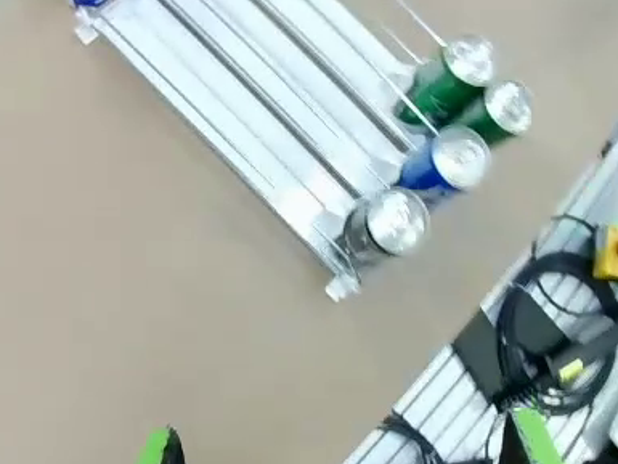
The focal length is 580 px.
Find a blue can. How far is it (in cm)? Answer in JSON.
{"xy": [448, 166], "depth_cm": 44.1}
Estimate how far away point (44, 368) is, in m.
0.499
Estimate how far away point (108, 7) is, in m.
0.528
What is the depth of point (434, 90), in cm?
49.3
